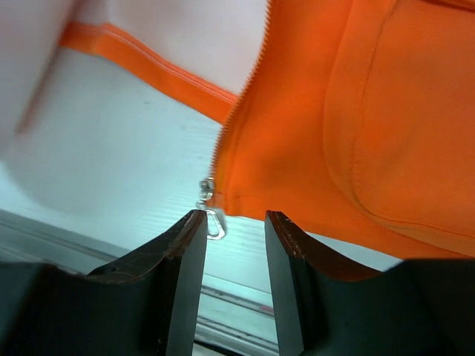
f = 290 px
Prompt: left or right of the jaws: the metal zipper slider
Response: left

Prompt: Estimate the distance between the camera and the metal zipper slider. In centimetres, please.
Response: 21.1

